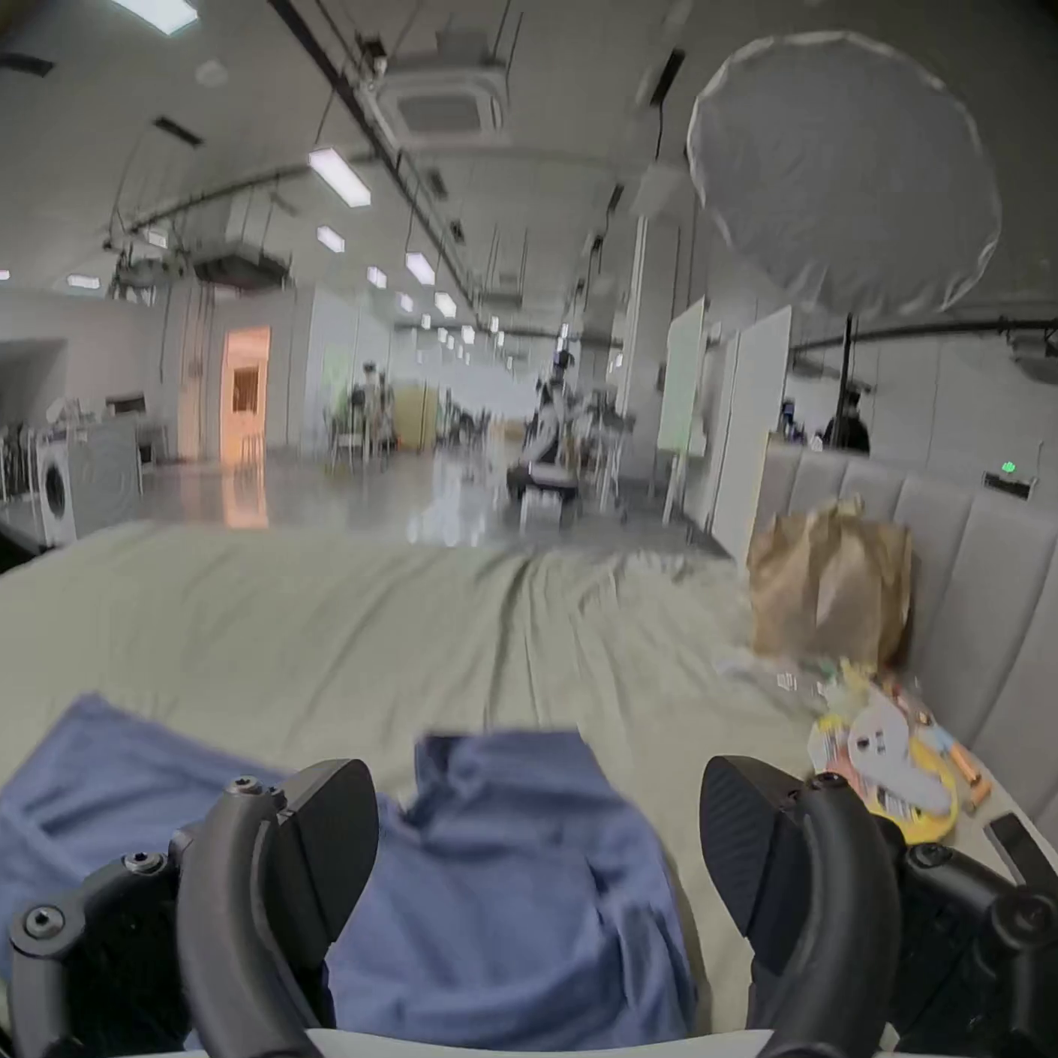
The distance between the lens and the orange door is 539.1 centimetres.
